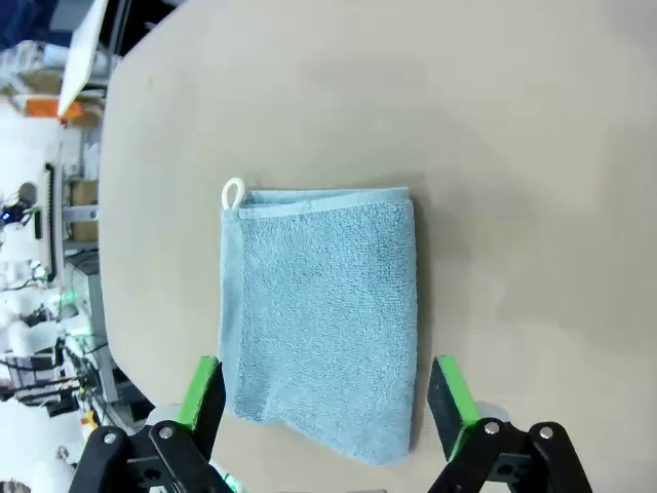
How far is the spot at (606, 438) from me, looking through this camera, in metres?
0.135 m
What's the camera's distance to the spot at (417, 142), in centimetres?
20.3 cm
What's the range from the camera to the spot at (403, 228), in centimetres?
19.7 cm
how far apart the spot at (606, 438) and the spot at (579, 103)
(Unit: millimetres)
170 mm
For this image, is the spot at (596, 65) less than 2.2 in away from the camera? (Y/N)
N
